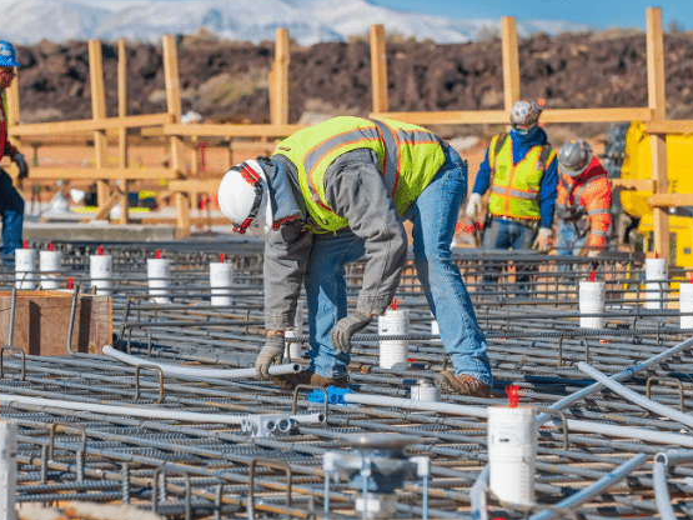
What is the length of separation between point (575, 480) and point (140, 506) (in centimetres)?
142

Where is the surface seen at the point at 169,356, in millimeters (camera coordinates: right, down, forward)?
(-878, 479, 12517)

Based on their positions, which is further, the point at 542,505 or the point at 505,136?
the point at 505,136

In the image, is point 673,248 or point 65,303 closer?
point 65,303

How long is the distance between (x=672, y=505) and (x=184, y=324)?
21.2ft

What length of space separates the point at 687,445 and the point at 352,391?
2.72m

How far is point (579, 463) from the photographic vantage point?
26.0ft

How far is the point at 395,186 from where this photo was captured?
9.72 metres

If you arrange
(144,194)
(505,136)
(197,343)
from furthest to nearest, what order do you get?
1. (144,194)
2. (505,136)
3. (197,343)

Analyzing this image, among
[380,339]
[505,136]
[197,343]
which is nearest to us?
[380,339]

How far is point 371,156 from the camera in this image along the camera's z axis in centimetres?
921

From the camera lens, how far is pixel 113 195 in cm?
3122

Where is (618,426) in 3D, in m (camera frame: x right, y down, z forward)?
(0.87, 0.53, 8.06)

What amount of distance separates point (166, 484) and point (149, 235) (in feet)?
64.7

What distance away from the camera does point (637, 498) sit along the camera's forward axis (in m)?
6.76

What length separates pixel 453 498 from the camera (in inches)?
258

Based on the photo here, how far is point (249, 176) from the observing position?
9.14m

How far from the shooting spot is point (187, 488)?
19.9 ft

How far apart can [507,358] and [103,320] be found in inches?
78.7

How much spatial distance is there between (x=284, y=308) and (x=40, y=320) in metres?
2.57

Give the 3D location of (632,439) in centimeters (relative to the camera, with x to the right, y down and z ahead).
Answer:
(96, 60, 851)

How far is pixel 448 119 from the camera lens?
22882 mm

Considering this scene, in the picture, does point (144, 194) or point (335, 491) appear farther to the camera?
point (144, 194)
